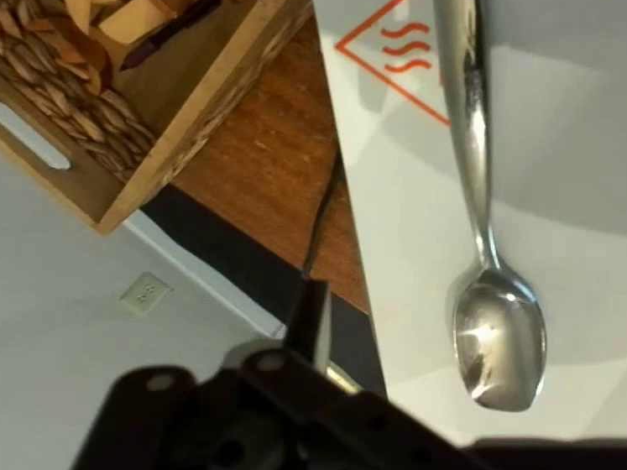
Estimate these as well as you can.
Which is farther from the spot the photo was taken from, the spot at pixel 101,436 or the spot at pixel 41,435?
Comparing the spot at pixel 41,435 and the spot at pixel 101,436, the more distant object is the spot at pixel 41,435.
Could you work out the distance between the spot at pixel 573,289 and the spot at pixel 547,235?
In the real scene, the spot at pixel 573,289 and the spot at pixel 547,235 are separated by 2.7 cm, point to point.
Where along the depth axis is the spot at pixel 246,277, counting from the camera?
From where the picture was taken, the spot at pixel 246,277 is about 203.0 cm away.
Along the viewing direction, how far away is the spot at pixel 547,235?
From the lens, the spot at pixel 547,235 is about 21.8 cm away.
Which object, the spot at pixel 573,289 or the spot at pixel 533,70, has more distance to the camera?
Between the spot at pixel 573,289 and the spot at pixel 533,70, the one lying at greater depth is the spot at pixel 573,289.
